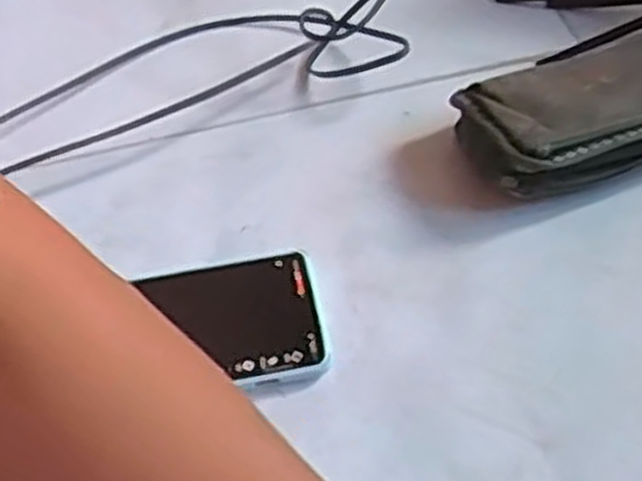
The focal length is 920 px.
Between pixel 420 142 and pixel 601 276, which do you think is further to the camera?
pixel 420 142

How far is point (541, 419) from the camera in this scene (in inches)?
17.51

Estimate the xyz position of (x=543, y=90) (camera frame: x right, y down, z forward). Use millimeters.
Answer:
(127, -86, 519)

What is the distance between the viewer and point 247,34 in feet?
2.060

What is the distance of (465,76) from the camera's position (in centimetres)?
59.0

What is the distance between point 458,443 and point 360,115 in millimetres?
225

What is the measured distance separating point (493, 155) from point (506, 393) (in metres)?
0.133

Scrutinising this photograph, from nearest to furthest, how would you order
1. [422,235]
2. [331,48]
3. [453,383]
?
1. [453,383]
2. [422,235]
3. [331,48]

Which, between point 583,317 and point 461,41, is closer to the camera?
point 583,317

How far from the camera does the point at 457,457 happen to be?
436 mm

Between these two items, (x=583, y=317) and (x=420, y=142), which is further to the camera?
(x=420, y=142)

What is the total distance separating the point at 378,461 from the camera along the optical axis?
1.428 feet

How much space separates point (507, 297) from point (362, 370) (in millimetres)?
90

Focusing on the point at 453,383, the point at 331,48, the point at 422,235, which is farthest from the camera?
the point at 331,48

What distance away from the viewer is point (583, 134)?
0.491 m

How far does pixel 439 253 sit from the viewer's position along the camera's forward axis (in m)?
0.513

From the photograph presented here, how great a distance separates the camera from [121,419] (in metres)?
0.284

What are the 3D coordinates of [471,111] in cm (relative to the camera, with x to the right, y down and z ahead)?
(8.6, -7.4, 52.3)

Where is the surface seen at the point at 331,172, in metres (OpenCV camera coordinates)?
(0.006, -0.040, 0.552)

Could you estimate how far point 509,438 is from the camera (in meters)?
0.439

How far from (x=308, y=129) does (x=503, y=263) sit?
150 millimetres

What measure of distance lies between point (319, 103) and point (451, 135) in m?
0.087

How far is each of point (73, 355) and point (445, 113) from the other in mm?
347
